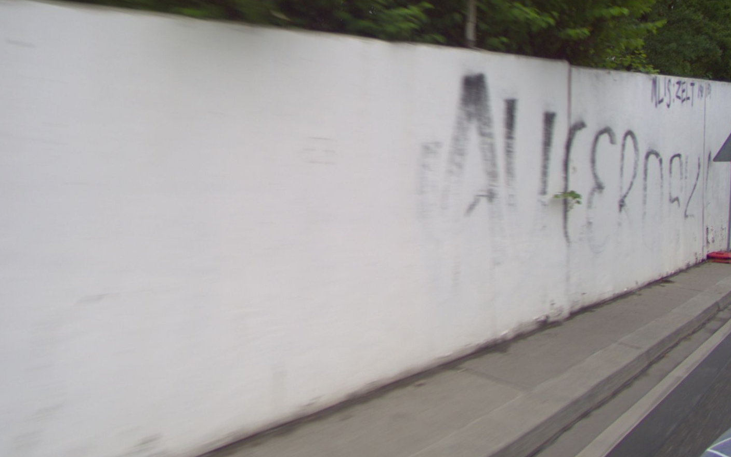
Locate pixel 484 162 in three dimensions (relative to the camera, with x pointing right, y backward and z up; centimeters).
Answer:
(105, -474, 58)

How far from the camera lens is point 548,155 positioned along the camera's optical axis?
5.70 metres

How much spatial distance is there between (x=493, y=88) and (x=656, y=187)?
5.52 meters

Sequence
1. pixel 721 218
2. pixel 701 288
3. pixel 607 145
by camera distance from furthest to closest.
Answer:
pixel 721 218 → pixel 701 288 → pixel 607 145

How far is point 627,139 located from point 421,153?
4861mm

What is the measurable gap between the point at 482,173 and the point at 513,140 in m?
0.64

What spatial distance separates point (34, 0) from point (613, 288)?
729cm

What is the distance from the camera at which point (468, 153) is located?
4561 mm

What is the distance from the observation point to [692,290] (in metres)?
8.27

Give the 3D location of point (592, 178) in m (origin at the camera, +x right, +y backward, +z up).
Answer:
(2.78, -6.68, 0.61)

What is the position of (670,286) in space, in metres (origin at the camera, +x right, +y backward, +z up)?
(4.61, -8.51, -0.83)

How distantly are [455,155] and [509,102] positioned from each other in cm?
105

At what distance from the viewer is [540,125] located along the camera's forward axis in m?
5.57

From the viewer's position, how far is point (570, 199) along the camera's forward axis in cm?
617

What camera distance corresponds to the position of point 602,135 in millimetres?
6887

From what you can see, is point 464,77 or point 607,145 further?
point 607,145

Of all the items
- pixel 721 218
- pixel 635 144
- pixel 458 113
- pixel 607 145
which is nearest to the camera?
pixel 458 113

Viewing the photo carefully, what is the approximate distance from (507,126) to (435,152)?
1144 mm

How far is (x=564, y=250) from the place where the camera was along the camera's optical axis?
6066 millimetres

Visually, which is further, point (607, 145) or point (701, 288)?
point (701, 288)

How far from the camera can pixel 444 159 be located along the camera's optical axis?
14.0 feet

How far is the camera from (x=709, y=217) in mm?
12421
